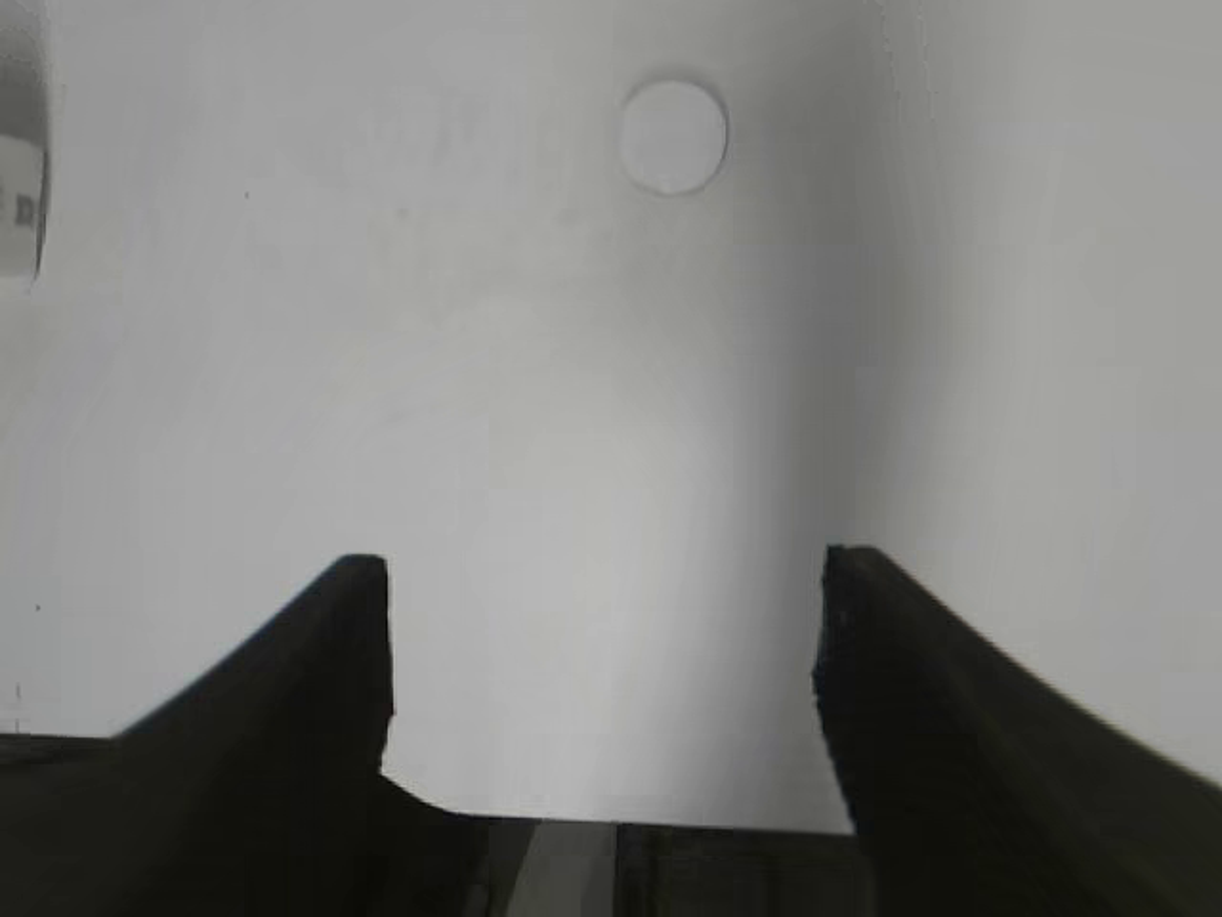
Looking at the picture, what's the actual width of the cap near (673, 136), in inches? 1.5 in
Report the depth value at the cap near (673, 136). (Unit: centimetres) 33.6 cm
